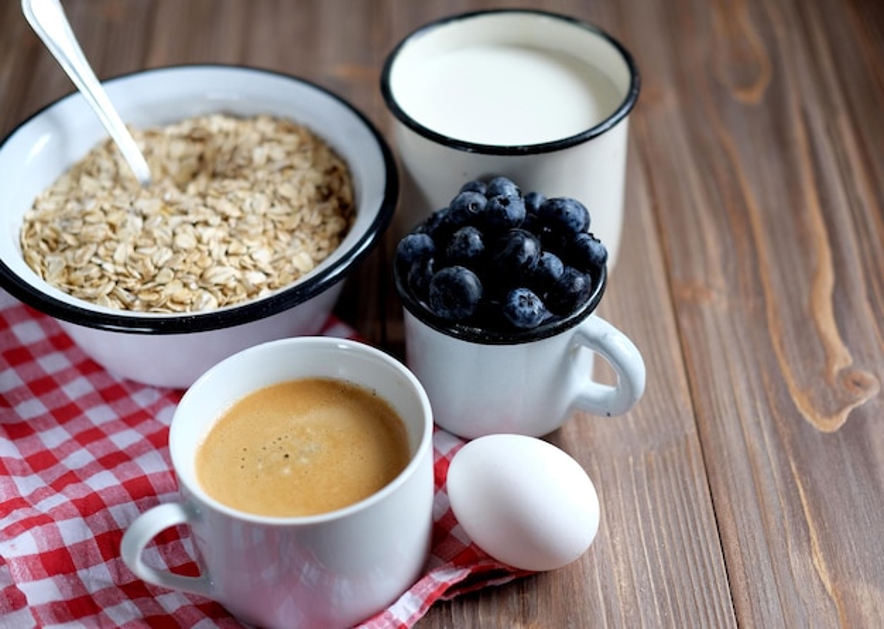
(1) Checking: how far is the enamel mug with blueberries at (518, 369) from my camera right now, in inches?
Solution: About 24.5 inches.
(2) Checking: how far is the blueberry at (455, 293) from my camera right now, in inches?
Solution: About 23.7 inches.
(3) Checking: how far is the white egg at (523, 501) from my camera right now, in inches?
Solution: About 22.7 inches.
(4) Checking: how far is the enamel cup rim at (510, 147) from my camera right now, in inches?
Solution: About 25.8 inches.
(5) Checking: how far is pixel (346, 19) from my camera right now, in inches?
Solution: About 34.8 inches.
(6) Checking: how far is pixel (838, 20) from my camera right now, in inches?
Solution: About 34.4 inches.
